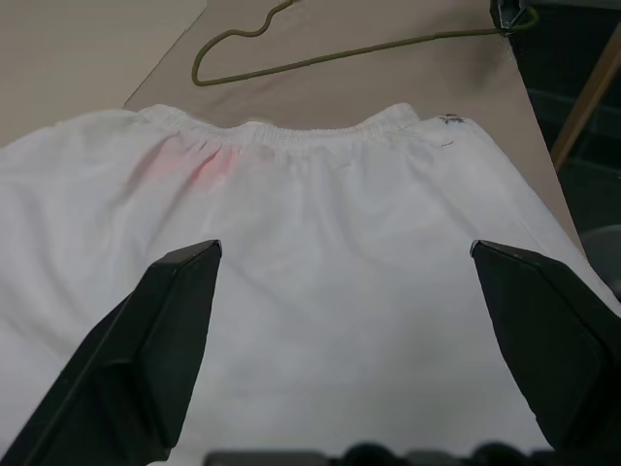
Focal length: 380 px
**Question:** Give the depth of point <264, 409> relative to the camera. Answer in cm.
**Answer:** 18.2 centimeters

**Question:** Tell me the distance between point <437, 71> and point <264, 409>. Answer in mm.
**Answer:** 336 millimeters

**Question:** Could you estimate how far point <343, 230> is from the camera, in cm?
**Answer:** 24.6 centimeters

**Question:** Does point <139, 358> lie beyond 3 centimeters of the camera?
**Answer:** Yes

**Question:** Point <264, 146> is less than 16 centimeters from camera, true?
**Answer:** No

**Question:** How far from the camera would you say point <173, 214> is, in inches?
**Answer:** 10.6 inches

